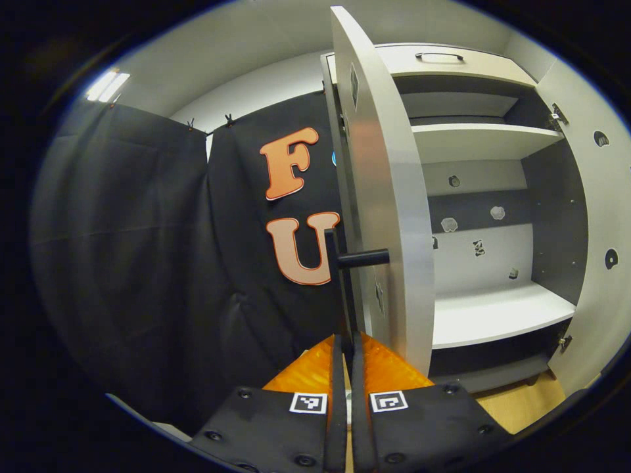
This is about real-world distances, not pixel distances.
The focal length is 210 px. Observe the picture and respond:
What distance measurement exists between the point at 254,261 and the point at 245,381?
0.677m

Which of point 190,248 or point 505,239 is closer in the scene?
point 505,239

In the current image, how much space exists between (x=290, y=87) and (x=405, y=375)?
1.185 m

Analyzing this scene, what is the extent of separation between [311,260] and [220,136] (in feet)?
2.770

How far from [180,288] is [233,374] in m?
0.505

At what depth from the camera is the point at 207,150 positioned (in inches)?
34.60

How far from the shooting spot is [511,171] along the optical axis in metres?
0.355

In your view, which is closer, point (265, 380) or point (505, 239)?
point (505, 239)

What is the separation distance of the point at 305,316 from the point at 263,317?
0.645 feet

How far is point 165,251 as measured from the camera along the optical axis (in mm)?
640

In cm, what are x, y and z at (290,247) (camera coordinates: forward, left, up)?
(81.0, 9.6, -5.0)

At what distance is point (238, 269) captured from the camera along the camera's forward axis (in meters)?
0.854

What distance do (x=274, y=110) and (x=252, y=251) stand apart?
0.737 meters

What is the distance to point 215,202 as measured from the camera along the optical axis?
2.787 feet

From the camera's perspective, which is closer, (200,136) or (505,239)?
(505,239)

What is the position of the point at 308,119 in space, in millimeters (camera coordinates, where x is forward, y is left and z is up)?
(740, 44, 545)

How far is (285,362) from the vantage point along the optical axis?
86.4 cm

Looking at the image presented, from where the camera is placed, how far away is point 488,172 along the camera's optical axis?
15.32 inches

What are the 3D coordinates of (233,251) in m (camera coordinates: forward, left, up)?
(0.851, 0.352, -0.070)

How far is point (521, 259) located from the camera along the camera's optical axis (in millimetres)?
370

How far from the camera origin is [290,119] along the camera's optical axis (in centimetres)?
77.2
